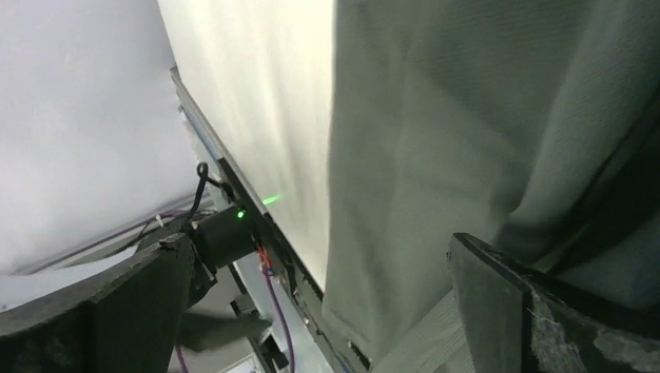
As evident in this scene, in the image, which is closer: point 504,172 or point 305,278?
point 504,172

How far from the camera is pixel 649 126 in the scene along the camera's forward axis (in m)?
0.09

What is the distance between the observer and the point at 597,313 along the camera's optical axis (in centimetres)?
7.7

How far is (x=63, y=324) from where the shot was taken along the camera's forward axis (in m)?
0.07

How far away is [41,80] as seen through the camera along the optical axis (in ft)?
2.03

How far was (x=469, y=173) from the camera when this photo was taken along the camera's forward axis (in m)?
0.15

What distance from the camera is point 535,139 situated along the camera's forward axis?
12.3 cm

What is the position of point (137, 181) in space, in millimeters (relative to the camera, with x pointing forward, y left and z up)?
(815, 348, 9)

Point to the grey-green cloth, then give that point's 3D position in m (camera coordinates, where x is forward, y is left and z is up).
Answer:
(462, 82), at (0.138, -0.040, 0.031)

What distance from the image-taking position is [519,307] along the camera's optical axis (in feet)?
0.31

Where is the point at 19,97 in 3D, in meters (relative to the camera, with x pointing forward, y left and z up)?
(0.616, 0.429, 0.123)

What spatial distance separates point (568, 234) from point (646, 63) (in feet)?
0.15

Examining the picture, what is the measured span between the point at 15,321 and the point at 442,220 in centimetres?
13.9

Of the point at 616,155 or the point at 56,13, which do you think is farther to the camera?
the point at 56,13

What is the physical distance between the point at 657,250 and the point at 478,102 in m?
0.06

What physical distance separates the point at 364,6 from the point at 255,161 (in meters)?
0.30

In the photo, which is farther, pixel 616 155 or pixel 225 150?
pixel 225 150

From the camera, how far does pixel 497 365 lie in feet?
0.35
